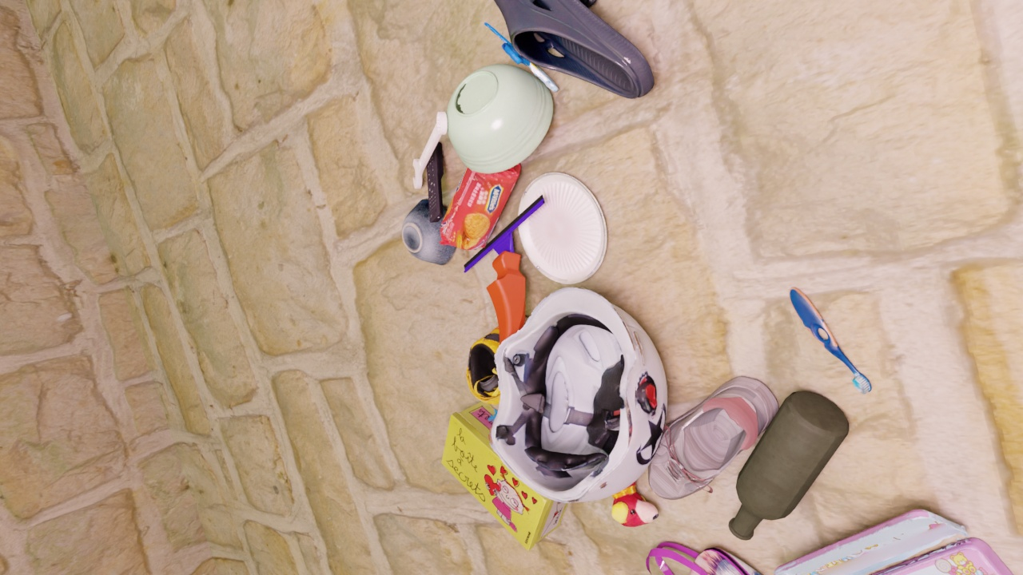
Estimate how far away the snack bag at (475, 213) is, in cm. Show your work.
Edges: (508, 169), (469, 250)
Physical size across the line of sight ≈ 13.2 cm
Apparent size = sqrt((508 - 469)^2 + (250 - 169)^2) = 90 px
Focal length ≈ 730 px
Depth = focal length * physical size / apparent size = 730 * 13.2 / 90 = 107.1 cm
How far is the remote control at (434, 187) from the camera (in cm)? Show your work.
Edges: (437, 143), (436, 222)
Physical size across the line of sight ≈ 12.0 cm
Apparent size = sqrt((437 - 436)^2 + (222 - 143)^2) = 79 px
Depth = focal length * physical size / apparent size = 730 * 12.0 / 79 = 110.9 cm
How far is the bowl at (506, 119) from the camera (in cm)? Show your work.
Edges: (499, 64), (499, 172)
Physical size across the line of sight ≈ 14.1 cm
Apparent size = 172 - 64 = 108 px
Depth = focal length * physical size / apparent size = 730 * 14.1 / 108 = 95.3 cm
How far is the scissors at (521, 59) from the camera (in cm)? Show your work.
Edges: (484, 25), (558, 91)
Physical size across the line of sight ≈ 12.6 cm
Apparent size = sqrt((558 - 484)^2 + (91 - 25)^2) = 99 px
Depth = focal length * physical size / apparent size = 730 * 12.6 / 99 = 92.9 cm
